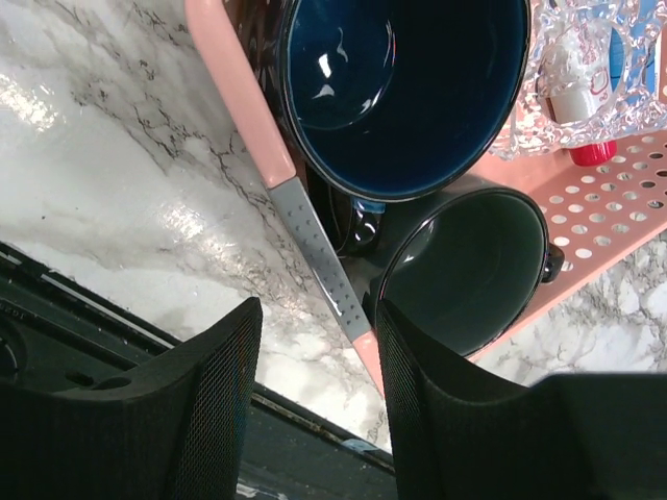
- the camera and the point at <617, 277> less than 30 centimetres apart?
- No.
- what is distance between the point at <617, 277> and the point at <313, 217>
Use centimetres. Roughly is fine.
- 41 centimetres.
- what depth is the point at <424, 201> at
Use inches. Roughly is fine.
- 6 inches.
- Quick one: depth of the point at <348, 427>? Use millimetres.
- 342 millimetres.
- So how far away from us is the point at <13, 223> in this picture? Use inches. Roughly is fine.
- 7 inches.
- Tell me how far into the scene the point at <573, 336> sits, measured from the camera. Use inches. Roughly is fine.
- 17 inches.
